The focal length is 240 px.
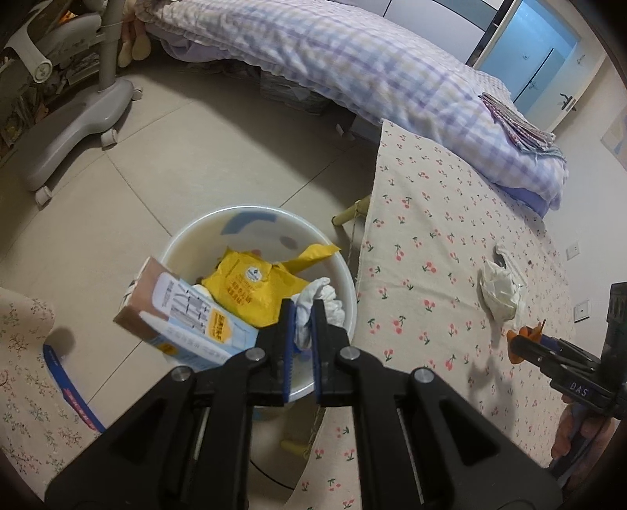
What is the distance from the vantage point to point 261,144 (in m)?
0.696

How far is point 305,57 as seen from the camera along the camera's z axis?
450 millimetres

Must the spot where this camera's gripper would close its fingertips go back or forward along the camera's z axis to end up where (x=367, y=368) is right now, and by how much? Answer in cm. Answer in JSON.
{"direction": "back", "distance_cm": 6.1}

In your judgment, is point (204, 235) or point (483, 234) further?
point (483, 234)

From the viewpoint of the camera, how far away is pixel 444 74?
36.4 cm

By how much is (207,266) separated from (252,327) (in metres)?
0.110

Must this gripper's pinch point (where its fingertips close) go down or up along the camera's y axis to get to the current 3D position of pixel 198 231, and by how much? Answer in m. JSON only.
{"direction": "up", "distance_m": 0.049}

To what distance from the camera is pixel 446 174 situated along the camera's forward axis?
0.331 m

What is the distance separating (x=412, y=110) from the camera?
1.338 ft

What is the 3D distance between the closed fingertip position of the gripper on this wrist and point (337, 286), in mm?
104

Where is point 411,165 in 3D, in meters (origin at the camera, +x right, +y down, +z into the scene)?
(0.164, -0.124, 0.327)

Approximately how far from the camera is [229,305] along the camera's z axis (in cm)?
22.6

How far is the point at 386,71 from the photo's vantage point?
398 mm

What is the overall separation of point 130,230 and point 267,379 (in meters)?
0.588

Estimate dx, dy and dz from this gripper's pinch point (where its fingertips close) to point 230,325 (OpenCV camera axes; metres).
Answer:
(-0.059, 0.029, 0.050)

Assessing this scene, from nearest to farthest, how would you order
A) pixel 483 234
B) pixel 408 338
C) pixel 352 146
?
pixel 408 338, pixel 483 234, pixel 352 146

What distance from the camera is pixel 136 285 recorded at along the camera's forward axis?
0.123 metres

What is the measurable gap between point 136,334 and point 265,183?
558 millimetres

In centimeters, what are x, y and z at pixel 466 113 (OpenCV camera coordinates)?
(33.7, -27.5, 35.7)

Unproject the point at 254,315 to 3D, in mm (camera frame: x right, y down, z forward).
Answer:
(-45, 62, 211)

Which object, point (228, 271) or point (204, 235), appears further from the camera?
point (228, 271)

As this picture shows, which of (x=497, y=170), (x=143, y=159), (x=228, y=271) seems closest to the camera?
(x=228, y=271)

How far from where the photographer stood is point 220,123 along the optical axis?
2.305ft

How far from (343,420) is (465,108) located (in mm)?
567

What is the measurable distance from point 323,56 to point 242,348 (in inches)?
23.15

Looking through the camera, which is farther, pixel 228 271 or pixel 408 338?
pixel 228 271

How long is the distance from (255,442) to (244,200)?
1.852 ft
